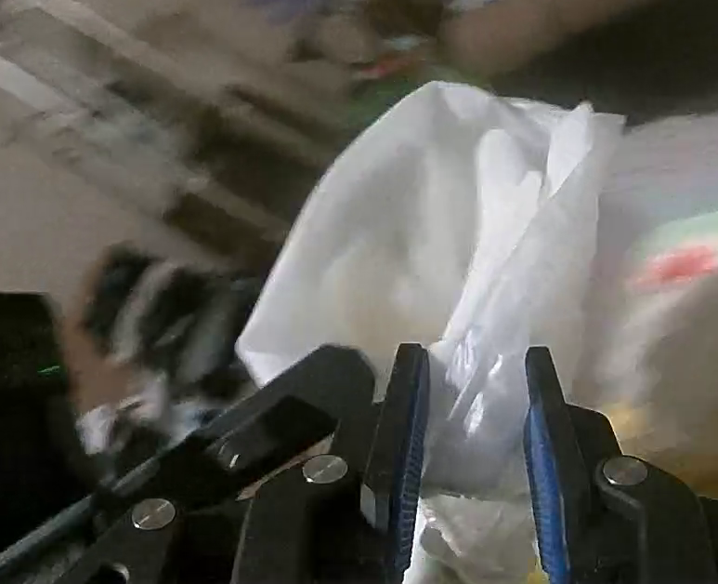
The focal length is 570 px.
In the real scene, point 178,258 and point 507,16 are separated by 1.21 meters, point to point.
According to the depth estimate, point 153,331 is 1.29 meters from the camera.
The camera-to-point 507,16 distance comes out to 0.93 meters.
